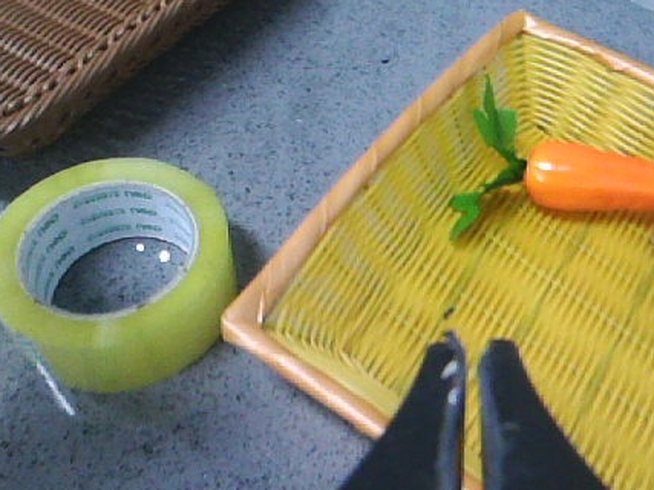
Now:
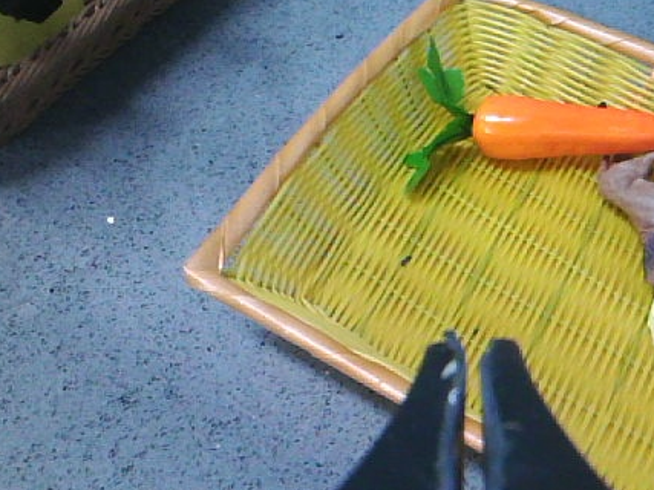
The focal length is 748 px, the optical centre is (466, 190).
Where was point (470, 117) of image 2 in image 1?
[523, 163]
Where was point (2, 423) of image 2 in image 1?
[17, 467]
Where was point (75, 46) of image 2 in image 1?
[115, 59]
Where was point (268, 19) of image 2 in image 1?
[313, 37]
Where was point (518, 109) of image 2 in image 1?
[574, 158]
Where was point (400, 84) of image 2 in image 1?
[452, 123]
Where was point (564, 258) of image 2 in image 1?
[614, 319]
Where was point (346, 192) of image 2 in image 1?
[391, 235]
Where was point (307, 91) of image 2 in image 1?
[350, 117]
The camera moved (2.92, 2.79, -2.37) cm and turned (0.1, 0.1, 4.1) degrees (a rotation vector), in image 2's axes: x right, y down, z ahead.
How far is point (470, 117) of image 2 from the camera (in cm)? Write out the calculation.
Same point in image 1: (523, 163)
Lens distortion: small
Without the rotation = (523, 163) rotated by (-0.1, -0.1, -4.1) degrees = (520, 160)
Disparity in x = 520 - 470 = 50 px
Pixels from centre = 520 - 466 = 54 px
Depth = (focal length * move right - pixels from centre * move ahead) / disparity = (748 * 2.92 - 54 * (-2.37)) / 50 = (2184.16 - (-127.98)) / 50 = 2312.14 / 50 = 46.2 cm
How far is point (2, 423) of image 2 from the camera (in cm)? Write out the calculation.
Same point in image 1: (17, 467)
Lens distortion: small
Without the rotation = (17, 467) rotated by (-0.1, -0.1, -4.1) degrees = (36, 500)
Disparity in y = 500 - 423 = 77 px
Pixels from centre = 500 - 190 = 310 px
Depth = (focal length * move down - pixels from centre * move ahead) / disparity = (748 * 2.79 - 310 * (-2.37)) / 77 = (2086.92 - (-734.7)) / 77 = 2821.62 / 77 = 36.6 cm
